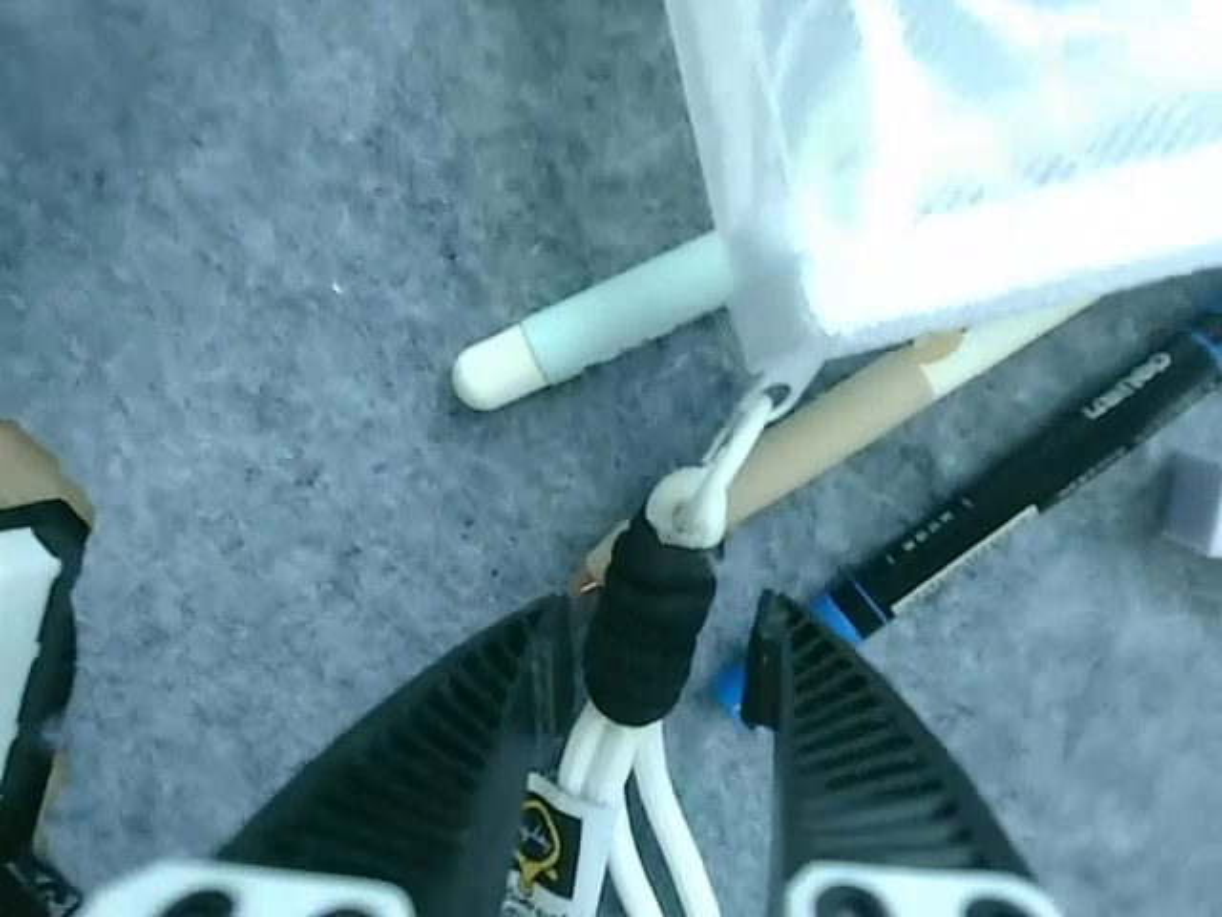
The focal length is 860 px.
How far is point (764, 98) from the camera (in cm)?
9.5
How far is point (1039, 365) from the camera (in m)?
0.143
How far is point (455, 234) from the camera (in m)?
0.148
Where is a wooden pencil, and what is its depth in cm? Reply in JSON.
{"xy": [879, 409], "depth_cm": 13.8}
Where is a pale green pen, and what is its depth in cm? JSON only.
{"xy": [602, 335], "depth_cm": 13.8}
